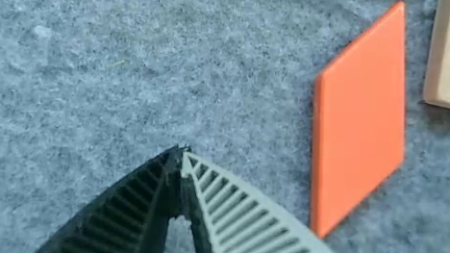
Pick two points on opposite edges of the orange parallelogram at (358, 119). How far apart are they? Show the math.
Actual span: about 2.6 cm
Opposite edges: (314, 118), (405, 121)
Span in the image = sqrt((405 - 314)^2 + (121 - 118)^2) = 91 px
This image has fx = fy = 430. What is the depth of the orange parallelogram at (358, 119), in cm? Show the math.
Depth = focal length * actual span / span in the image = 430 * 2.6 / 91 = 12.3 cm
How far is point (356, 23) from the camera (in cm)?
13.8
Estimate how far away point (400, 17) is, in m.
0.130
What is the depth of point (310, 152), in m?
0.134
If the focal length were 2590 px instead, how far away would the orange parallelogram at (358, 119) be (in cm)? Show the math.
Depth = focal length * actual span / span in the image = 2590 * 2.6 / 91 = 74.0 cm
